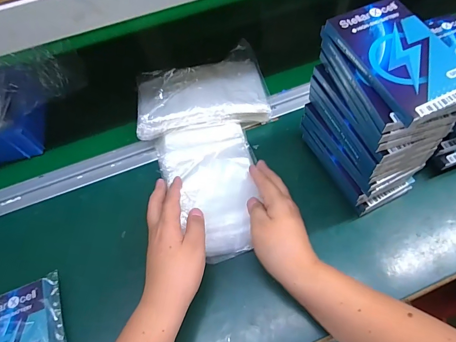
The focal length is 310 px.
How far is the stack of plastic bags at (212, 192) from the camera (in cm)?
39.7
